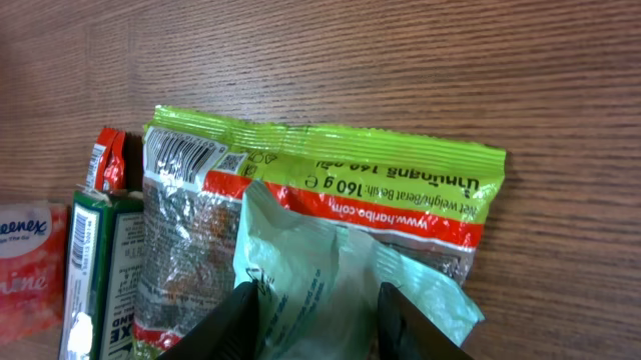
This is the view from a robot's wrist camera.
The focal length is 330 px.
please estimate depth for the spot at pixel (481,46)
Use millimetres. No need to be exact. 108 mm.
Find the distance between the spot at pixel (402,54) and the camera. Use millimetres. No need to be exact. 118 mm.
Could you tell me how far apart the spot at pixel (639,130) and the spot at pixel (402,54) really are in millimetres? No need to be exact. 74 mm.
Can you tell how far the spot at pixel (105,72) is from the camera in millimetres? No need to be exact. 180 mm.
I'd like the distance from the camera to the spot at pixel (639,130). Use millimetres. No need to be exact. 93 mm.
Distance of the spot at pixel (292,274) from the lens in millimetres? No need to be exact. 89 mm.
